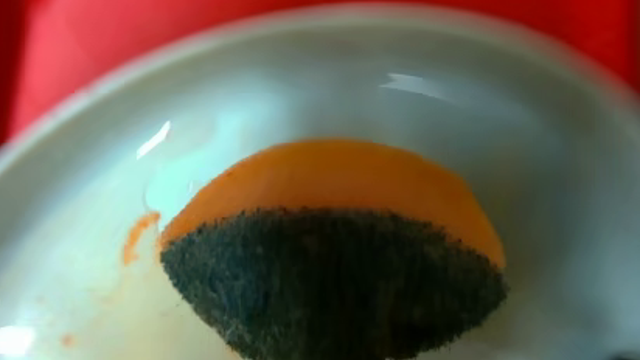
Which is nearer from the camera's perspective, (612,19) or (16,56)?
(16,56)

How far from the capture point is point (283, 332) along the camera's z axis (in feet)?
0.239

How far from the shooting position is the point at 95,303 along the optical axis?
0.367 ft

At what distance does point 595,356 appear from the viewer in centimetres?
14.4

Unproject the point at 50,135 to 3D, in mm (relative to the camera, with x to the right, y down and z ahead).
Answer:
(-53, -9, 99)

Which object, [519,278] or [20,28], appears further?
[519,278]

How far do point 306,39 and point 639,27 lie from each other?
3.16 inches

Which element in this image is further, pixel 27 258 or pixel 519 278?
pixel 519 278

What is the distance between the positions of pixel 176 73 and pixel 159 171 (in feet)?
0.068

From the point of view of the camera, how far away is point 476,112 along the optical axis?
11.6 centimetres

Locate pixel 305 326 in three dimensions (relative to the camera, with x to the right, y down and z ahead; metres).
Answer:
(-0.002, 0.021, 0.072)

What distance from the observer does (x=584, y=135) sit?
122 mm

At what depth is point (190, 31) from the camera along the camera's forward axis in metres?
0.099

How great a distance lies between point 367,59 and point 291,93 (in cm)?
1.8

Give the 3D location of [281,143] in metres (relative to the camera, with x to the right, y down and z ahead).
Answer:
(-0.008, -0.008, 0.107)

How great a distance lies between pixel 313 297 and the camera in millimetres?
73

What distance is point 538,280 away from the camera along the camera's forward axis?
134 millimetres

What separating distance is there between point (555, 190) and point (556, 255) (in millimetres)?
19

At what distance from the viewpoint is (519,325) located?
0.139 meters

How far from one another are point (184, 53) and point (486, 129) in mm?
70

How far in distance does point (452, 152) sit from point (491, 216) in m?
0.021
